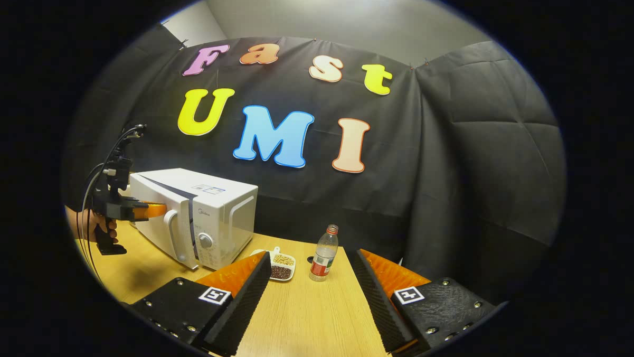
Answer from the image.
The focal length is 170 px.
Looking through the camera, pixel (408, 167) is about 30.1 inches away.
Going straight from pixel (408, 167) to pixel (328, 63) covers 31.4 inches.
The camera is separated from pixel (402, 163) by 30.2 inches.
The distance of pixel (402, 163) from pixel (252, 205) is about 28.3 inches.
